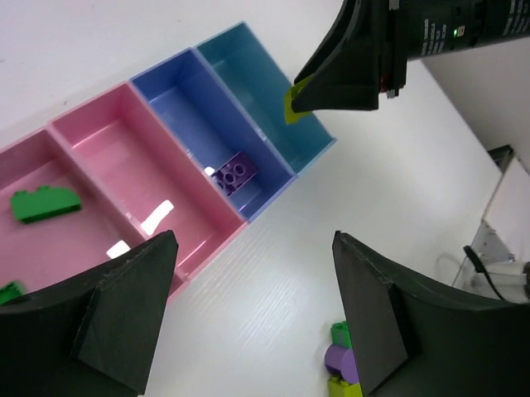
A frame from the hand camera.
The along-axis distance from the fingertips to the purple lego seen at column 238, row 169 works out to 18 cm.
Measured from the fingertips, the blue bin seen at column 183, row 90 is 28 cm away.
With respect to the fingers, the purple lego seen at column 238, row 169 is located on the left.
